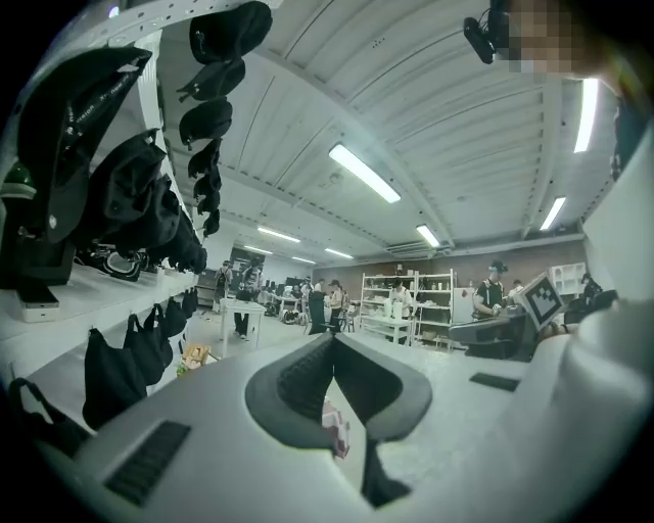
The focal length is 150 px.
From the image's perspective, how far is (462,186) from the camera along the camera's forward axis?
5.934 feet

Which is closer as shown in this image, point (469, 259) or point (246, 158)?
point (246, 158)

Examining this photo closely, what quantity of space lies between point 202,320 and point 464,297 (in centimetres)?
626.9

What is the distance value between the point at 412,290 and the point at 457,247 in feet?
5.961

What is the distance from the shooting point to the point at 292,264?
5785mm

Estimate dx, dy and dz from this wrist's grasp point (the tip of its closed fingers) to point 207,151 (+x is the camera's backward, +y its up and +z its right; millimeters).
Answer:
(-381, 526, -542)

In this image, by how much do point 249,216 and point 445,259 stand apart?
5791mm

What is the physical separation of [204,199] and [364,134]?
1.528m

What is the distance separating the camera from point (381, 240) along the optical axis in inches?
181.01

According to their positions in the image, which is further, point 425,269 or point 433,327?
point 425,269

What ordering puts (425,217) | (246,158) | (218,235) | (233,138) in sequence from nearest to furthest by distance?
(233,138), (246,158), (425,217), (218,235)

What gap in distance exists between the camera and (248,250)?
17.027 feet

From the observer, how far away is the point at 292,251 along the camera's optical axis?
18.009ft

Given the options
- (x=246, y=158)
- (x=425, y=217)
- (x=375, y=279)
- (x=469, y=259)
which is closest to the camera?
(x=246, y=158)

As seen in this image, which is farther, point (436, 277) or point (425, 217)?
point (436, 277)

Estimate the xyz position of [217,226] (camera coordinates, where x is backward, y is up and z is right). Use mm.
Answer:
(-1500, 369, -1266)

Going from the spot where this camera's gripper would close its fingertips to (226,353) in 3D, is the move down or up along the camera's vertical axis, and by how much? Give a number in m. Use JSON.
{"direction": "down", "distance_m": 1.352}

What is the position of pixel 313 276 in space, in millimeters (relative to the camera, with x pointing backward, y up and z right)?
(-6292, -722, -661)

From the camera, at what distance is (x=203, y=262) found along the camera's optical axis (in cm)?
124.6

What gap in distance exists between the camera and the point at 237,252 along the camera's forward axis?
4964mm

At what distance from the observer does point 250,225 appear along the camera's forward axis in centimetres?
421.9

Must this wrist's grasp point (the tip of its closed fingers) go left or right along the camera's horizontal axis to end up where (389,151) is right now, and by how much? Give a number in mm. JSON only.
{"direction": "right", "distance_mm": 680}

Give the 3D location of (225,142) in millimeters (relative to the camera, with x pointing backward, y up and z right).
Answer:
(-1607, 1633, -1454)

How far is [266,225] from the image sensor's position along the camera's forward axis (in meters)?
4.491

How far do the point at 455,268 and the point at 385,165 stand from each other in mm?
3696

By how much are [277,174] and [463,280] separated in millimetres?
5094

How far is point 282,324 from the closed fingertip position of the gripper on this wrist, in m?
4.756
